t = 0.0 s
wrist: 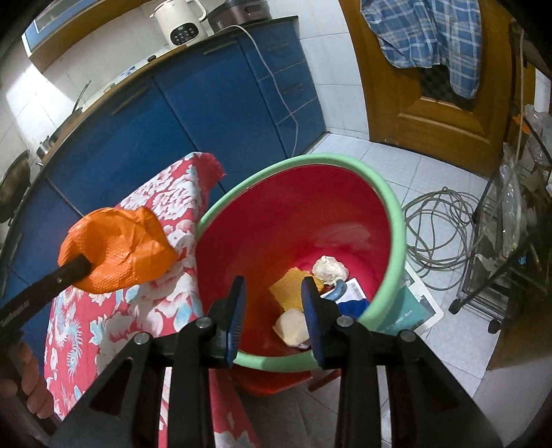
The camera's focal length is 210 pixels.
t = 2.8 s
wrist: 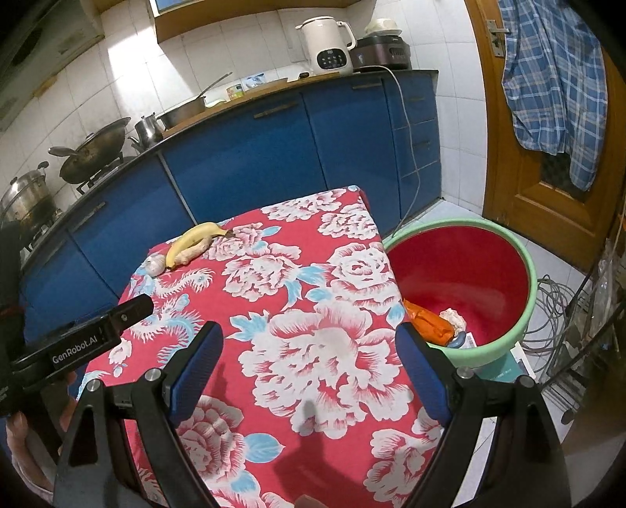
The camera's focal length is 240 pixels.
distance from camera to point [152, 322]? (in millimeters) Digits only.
332
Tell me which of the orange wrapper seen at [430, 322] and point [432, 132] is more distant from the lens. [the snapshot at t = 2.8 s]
point [432, 132]
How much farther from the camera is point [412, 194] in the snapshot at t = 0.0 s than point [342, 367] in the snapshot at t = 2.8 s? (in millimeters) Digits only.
559
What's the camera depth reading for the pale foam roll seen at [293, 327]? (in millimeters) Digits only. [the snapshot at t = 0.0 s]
313
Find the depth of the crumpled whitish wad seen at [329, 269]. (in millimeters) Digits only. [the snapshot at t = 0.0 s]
380
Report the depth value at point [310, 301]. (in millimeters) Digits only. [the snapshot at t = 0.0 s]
95
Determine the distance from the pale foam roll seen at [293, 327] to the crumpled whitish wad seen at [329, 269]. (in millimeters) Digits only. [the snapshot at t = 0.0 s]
128
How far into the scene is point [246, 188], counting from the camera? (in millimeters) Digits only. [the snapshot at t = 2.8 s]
707
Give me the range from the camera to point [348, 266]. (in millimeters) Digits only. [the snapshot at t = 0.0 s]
382
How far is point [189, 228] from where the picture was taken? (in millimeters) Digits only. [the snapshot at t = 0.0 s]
238
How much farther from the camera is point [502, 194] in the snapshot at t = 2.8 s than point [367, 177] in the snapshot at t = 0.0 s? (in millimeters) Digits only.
696
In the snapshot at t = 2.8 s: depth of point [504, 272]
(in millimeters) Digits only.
292
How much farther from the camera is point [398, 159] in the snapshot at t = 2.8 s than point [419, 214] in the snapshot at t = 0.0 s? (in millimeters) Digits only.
266
